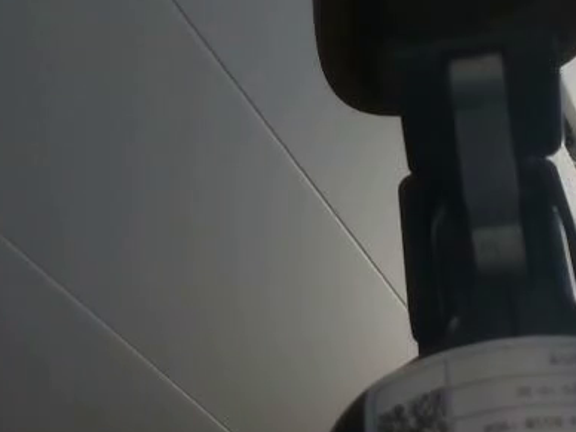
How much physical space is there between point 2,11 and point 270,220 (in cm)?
42.0

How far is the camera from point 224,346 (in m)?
1.291

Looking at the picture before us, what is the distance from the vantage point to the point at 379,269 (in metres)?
1.314

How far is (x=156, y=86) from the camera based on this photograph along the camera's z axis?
108.2 centimetres

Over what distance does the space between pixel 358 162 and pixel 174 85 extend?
268 mm

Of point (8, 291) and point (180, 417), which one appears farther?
point (180, 417)

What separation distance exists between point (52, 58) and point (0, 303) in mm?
328

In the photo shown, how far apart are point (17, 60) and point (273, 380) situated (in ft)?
1.969

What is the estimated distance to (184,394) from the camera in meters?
1.324

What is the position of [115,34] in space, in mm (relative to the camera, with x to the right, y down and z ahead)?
(-196, -206, 1039)

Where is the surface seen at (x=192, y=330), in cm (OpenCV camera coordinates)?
(-13.2, 15.8, 126.0)

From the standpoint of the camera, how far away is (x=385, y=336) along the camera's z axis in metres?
1.361

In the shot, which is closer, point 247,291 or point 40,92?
point 40,92

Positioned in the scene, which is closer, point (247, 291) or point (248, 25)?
point (248, 25)

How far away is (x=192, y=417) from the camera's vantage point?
1.341 m

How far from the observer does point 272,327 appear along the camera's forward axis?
4.258 feet

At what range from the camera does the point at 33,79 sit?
104.0 centimetres

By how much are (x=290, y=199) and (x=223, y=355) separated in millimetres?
260

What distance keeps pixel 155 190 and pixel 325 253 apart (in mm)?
258

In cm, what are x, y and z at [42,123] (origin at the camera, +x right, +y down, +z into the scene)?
(-28.4, -10.7, 106.8)

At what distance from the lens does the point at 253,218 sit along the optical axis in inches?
47.21
